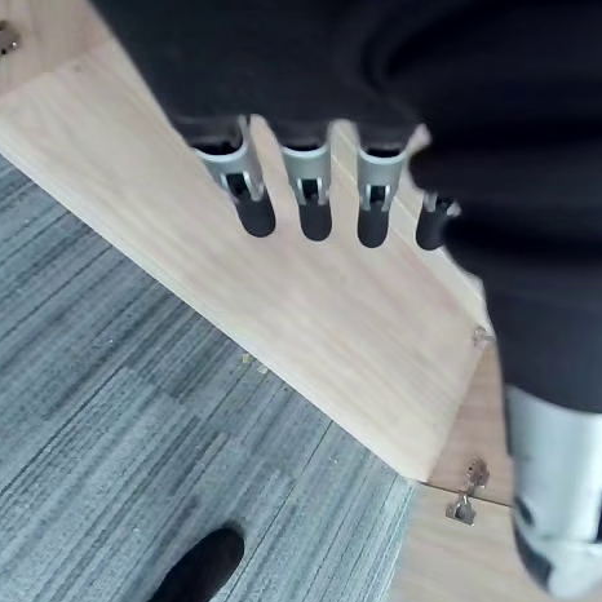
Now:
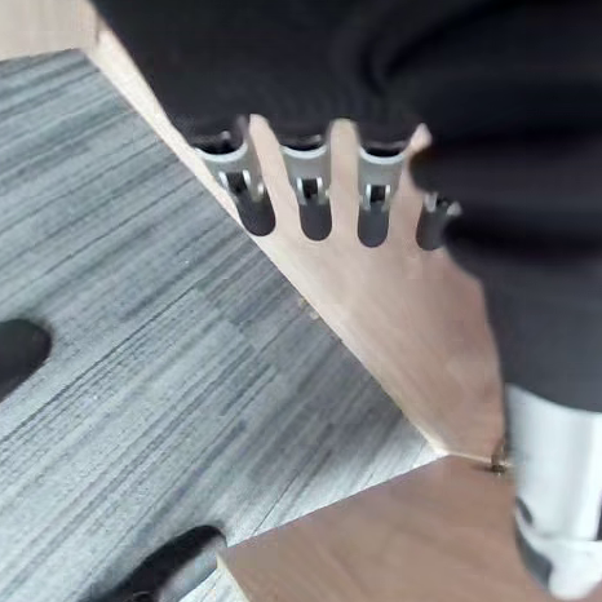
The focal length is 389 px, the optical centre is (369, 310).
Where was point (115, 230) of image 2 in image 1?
[25, 321]
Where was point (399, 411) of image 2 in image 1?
[366, 450]
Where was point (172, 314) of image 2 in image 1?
[101, 400]
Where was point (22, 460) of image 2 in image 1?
out of view
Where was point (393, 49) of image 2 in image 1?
on the gripper
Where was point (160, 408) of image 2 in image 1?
[101, 503]
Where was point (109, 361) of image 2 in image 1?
[36, 464]
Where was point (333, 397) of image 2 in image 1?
[293, 450]
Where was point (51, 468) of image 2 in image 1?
out of view
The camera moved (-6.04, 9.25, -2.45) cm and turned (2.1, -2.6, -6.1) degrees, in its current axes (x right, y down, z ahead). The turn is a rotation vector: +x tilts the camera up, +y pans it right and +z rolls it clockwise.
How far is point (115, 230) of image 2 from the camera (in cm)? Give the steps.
Same point in image 1: (25, 321)
Lens distortion: small
With the camera's turn undone = (25, 321) rotated by (-2.1, 2.6, 6.1) degrees = (55, 300)
Disparity in y = 300 - 230 = 70 px
Pixels from centre = 300 - 310 = -10 px
Depth = (focal length * move down - pixels from centre * move ahead) / disparity = (389 * 9.25 - (-10) * (-2.45)) / 70 = (3598.25 - 24.5) / 70 = 3573.75 / 70 = 51.1 cm
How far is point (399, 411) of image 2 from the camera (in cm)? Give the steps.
Same point in image 1: (366, 450)
Lens distortion: small
With the camera's turn undone = (366, 450) rotated by (-2.1, 2.6, 6.1) degrees = (368, 466)
Disparity in y = 466 - 411 = 55 px
Pixels from centre = 466 - 310 = 156 px
Depth = (focal length * move down - pixels from centre * move ahead) / disparity = (389 * 9.25 - 156 * (-2.45)) / 55 = (3598.25 - (-382.2)) / 55 = 3980.45 / 55 = 72.4 cm
